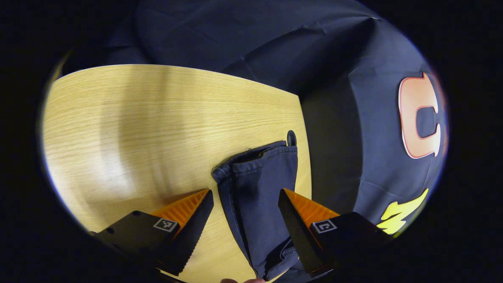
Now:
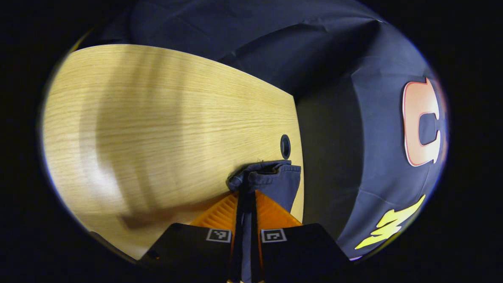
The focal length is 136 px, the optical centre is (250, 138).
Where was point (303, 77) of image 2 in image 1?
[306, 78]
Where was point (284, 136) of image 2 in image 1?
[290, 131]
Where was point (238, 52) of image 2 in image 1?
[246, 57]
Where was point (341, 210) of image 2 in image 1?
[345, 199]
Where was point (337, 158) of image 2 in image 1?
[339, 151]
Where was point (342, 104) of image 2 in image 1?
[342, 102]
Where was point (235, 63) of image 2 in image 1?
[244, 67]
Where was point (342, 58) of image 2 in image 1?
[340, 59]
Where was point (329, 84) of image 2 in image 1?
[329, 84]
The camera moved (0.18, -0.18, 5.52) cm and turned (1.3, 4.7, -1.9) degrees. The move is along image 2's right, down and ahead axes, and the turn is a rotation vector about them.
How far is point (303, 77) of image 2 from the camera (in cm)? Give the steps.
In image 1: (306, 78)
Lens distortion: too large to triangulate
Estimated depth ~ 36.9 cm
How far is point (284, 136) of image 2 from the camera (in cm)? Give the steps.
In image 1: (290, 131)
Lens distortion: small
With the camera's turn undone = (290, 131) rotated by (-1.3, -4.7, 1.9) degrees = (278, 135)
Disparity in x = 278 - 284 = -6 px, too small to triangulate
Estimated depth ~ 29.2 cm
